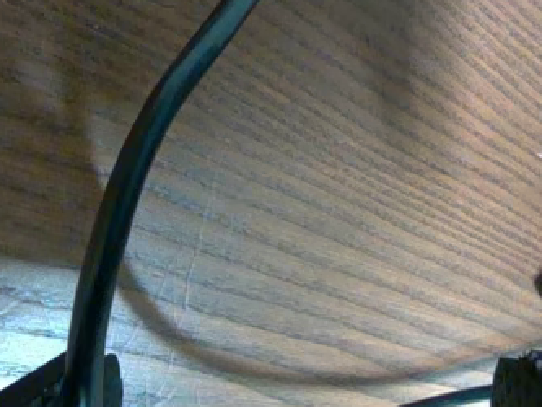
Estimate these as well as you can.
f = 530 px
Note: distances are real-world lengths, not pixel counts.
Now find how far pixel <0, 370> is from pixel <533, 158>. Tell me briefly. -> Estimated: 15.5 centimeters.
Is it the case that pixel <314, 376> lies farther from the camera than pixel <280, 21>? True or false? -> true
What distance is pixel <142, 160> from the camera at? Tell me briefly. -> Pixel <142, 160> sits about 10.4 centimeters away.
Depth-wise, pixel <326, 108> or pixel <533, 158>: which comes first? Tell me briefly. -> That would be pixel <326, 108>.
How far is pixel <280, 21> from pixel <326, 108>? Tell me briefly. -> Roughly 2.3 centimeters.
Depth reading at pixel <0, 370>? Tell me briefly. -> Roughly 11.6 centimeters from the viewpoint.
Depth reading at pixel <355, 116>? Tell me briefly. -> 13.0 centimeters.
What's the spatial distance between pixel <355, 116> and pixel <314, 376>? Tell me briefly. -> Roughly 7.6 centimeters in a straight line.
